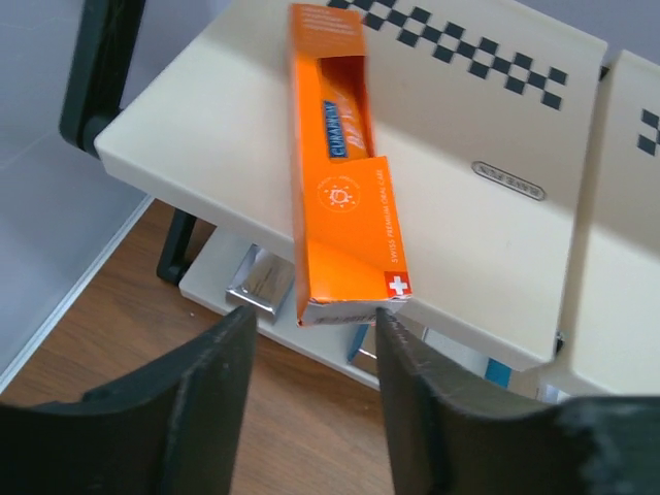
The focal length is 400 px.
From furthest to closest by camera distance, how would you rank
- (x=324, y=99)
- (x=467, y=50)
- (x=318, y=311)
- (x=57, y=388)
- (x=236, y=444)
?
(x=57, y=388) → (x=467, y=50) → (x=324, y=99) → (x=318, y=311) → (x=236, y=444)

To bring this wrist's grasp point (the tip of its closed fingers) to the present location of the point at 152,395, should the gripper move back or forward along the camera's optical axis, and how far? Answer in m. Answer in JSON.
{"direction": "back", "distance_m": 0.077}

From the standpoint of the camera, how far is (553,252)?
0.659 feet

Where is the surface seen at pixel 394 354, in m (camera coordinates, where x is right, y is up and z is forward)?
(0.015, -0.026, 0.102)

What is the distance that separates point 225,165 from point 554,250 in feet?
0.55

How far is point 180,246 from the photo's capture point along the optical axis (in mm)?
371

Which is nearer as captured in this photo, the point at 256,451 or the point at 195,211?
the point at 195,211

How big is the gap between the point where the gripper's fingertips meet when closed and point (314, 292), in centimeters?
1.3

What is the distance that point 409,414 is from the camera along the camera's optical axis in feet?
0.27

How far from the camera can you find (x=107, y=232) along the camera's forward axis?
0.41 metres

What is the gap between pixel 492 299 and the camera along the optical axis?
0.603 ft

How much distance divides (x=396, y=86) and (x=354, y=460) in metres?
0.31

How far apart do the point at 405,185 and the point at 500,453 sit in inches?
6.57

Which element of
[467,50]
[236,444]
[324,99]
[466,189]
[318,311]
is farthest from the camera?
[467,50]

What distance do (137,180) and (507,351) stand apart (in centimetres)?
18.8

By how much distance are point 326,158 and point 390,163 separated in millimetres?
53

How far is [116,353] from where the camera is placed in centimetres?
36.0

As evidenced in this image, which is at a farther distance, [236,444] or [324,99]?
[324,99]

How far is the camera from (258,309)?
0.34 metres

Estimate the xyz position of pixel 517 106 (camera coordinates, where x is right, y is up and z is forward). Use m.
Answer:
(0.109, 0.087, 0.240)

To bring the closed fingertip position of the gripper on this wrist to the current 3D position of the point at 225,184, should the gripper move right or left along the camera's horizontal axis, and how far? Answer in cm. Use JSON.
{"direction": "left", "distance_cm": 4.3}

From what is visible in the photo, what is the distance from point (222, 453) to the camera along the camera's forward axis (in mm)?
102

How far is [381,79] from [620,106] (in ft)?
0.52

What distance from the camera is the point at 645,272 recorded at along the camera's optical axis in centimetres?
20.6

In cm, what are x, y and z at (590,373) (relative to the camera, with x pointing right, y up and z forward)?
(11.3, -5.5, 17.7)

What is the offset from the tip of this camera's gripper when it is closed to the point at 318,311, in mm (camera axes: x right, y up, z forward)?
(1, 2, -2)
